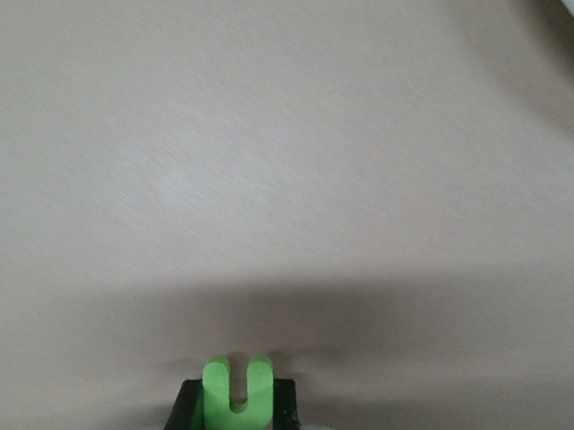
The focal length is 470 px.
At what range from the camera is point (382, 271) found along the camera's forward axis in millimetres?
172

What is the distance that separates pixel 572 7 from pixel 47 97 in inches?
7.42

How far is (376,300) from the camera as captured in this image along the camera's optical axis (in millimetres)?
172

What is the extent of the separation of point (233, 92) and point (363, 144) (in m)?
0.05

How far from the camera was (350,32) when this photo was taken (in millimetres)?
177

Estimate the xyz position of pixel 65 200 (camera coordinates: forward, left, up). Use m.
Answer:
(0.169, 0.083, 0.005)

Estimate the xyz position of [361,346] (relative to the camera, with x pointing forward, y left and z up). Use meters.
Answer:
(0.171, -0.027, -0.049)

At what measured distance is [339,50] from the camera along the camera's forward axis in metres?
0.18

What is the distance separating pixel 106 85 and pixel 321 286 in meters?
0.11

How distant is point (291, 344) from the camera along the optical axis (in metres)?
0.17

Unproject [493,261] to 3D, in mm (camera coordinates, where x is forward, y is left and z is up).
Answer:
(174, -76, -17)

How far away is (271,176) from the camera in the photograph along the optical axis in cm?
17.3

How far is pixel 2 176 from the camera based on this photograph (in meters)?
0.17

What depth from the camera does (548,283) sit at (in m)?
0.17

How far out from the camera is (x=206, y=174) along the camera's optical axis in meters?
0.17

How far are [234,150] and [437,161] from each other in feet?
0.25

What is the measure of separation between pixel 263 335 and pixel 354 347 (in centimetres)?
3.4
